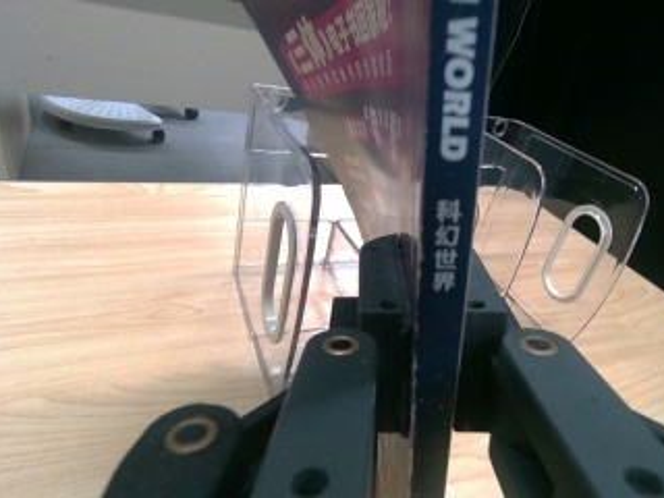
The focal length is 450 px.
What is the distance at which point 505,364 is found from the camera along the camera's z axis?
6.9 cm

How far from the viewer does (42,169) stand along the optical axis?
5.185 ft

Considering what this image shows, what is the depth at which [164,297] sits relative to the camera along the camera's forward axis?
0.319 metres

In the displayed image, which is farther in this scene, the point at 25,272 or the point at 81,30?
the point at 81,30

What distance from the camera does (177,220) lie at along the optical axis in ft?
1.315

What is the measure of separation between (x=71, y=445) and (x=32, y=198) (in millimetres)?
242

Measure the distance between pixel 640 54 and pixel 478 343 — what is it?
150.2 centimetres

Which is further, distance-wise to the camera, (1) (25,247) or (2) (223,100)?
(2) (223,100)

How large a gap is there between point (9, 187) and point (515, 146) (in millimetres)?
427

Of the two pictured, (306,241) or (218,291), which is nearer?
(306,241)

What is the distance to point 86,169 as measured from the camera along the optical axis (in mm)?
1640

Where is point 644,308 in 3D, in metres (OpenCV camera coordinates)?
(0.325, 0.062, 0.441)

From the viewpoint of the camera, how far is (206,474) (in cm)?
5.2

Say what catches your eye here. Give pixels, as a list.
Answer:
- clear rack (283,258)

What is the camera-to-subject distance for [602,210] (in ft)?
1.034

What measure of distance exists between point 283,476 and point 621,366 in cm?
39.9

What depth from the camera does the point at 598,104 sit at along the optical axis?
4.326ft

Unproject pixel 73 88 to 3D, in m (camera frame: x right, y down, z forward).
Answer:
(-0.717, -0.449, 1.310)
